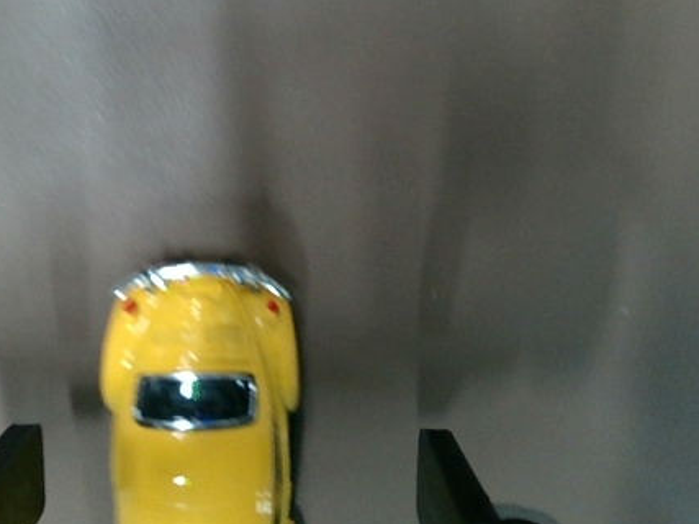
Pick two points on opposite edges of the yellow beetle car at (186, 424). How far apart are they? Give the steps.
Physical span ≈ 3.8 cm
Opposite edges: (113, 424), (287, 424)
Span in the image = 287 - 113 = 174 px
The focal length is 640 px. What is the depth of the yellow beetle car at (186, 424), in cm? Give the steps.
Distance = focal length · physical span / span in the image = 640 · 3.8 / 174 = 14.0 cm
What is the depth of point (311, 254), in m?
0.15
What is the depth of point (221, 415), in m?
0.13
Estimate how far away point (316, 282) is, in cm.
15.6
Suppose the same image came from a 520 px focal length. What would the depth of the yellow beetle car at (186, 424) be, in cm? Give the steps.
Distance = focal length · physical span / span in the image = 520 · 3.8 / 174 = 11.4 cm
